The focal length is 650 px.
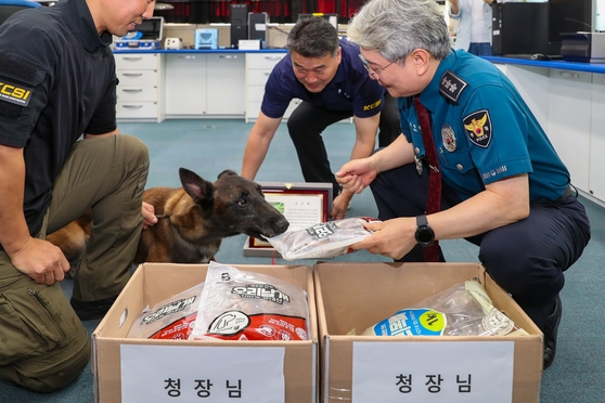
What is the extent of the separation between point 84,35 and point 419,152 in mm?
934

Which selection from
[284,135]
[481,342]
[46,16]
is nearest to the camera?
[481,342]

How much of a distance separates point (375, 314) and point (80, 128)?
0.88 m

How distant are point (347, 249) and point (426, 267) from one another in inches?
7.7

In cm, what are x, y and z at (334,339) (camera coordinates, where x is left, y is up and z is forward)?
(-5, -23, 111)

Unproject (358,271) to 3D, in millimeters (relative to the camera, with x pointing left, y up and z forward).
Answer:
(-132, -165, 1540)

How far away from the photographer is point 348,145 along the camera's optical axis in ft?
19.2

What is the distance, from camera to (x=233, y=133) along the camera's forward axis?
6478 millimetres

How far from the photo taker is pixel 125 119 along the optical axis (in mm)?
7487

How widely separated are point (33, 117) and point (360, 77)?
1.69 m

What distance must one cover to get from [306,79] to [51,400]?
1.58m

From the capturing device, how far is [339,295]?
1563mm

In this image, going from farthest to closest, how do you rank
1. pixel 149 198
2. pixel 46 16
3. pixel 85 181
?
1. pixel 149 198
2. pixel 85 181
3. pixel 46 16

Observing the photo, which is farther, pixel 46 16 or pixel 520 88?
pixel 520 88

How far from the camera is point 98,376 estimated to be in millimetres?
1115

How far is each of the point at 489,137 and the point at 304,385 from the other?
2.26ft

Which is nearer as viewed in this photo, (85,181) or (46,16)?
(46,16)

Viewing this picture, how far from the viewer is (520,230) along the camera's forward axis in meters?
1.53

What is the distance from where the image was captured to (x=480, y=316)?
4.59ft

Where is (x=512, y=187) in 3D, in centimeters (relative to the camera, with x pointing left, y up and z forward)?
(-47, 3, 147)

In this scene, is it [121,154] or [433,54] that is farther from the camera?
[121,154]

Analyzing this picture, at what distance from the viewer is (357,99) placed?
2.84 metres

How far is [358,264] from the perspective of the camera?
1.54 meters
